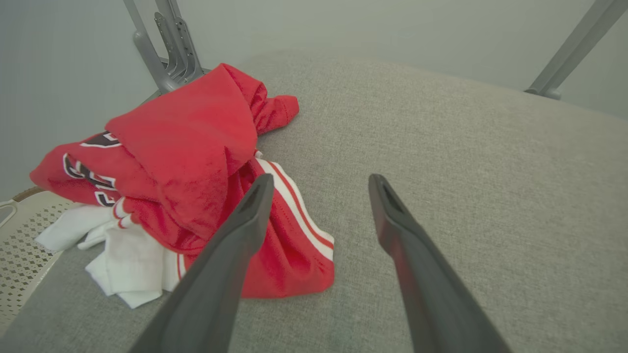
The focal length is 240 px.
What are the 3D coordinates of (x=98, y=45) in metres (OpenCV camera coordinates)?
(-0.478, -0.277, 0.512)

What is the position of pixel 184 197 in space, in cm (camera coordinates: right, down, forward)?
(-6.1, 1.3, 11.4)

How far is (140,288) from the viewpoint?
0.443 ft

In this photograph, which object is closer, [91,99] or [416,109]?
[416,109]

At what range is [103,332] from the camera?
13.9cm

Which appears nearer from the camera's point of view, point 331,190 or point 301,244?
point 301,244

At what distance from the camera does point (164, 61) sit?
2.672 feet

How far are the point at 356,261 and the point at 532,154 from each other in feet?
0.672

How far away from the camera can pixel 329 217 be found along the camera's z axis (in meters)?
0.179

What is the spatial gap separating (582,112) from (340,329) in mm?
383

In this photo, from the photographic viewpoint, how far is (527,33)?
1.569ft

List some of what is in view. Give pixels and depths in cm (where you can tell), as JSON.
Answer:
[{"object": "garment", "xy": [186, 146], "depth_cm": 12.4}, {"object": "perforated cream basket", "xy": [22, 245]}]

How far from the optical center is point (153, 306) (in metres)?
0.146

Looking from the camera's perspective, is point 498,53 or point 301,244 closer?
point 301,244

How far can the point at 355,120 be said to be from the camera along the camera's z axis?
24.6cm

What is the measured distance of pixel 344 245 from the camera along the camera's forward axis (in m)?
0.167

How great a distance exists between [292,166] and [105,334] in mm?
165
